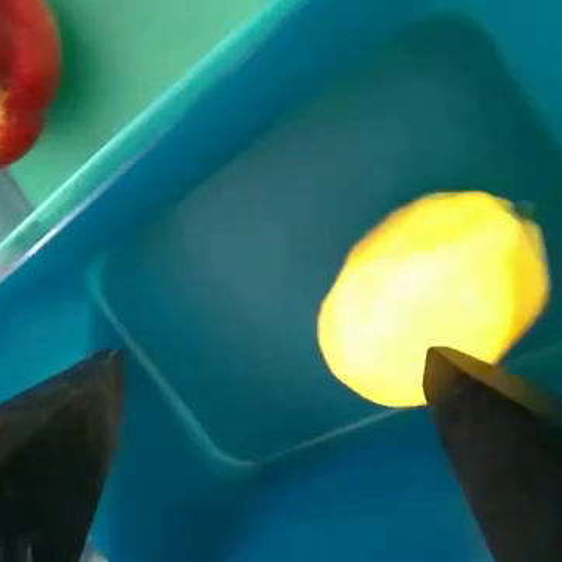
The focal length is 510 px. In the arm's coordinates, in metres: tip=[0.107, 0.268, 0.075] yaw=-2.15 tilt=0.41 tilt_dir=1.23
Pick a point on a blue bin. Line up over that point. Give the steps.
Blue bin: at (203, 297)
Going straight down, the gripper lands at: (356, 245)
Gap right in the image ≈ -0.057 m
Gap up in the image ≈ -0.029 m
Image right, in the arm's axes = (cos(yaw), sin(yaw)) = (cos(-2.15), sin(-2.15)) = (-0.547, -0.837)
Image up, in the arm's axes = (-sin(yaw), cos(yaw)) = (0.837, -0.547)
Move = gap right × image right + gap up × image up = -0.057 × (-0.547, -0.837) + (-0.029) × (0.837, -0.547) = (0.007, 0.064) m
Goal = tip + move = (0.107, 0.268) + (0.007, 0.064) = (0.114, 0.332) m
Length of the move = √(0.007² + 0.064²) = 0.064 m
Lined up already (within 0.02 m)? 0.064 ≥ 0.02, so no
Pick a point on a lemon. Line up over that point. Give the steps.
Lemon: at (434, 297)
Going straight down, the gripper lands at: (356, 245)
Gap right in the image ≈ 0.027 m
Gap up in the image ≈ 0.007 m (measured in the arm's xy plane; from this camera angle, the point appears below the landing spot)
Image right, in the arm's axes = (cos(yaw), sin(yaw)) = (cos(-2.15), sin(-2.15)) = (-0.547, -0.837)
Image up, in the arm's axes = (-sin(yaw), cos(yaw)) = (0.837, -0.547)
Move = gap right × image right + gap up × image up = 0.027 × (-0.547, -0.837) + 0.007 × (0.837, -0.547) = (-0.009, -0.026) m
Goal = tip + move = (0.107, 0.268) + (-0.009, -0.026) = (0.098, 0.242) m
Length of the move = √((-0.009)² + (-0.026)²) = 0.028 m
Lined up already (within 0.02 m)? 0.028 ≥ 0.02, so no
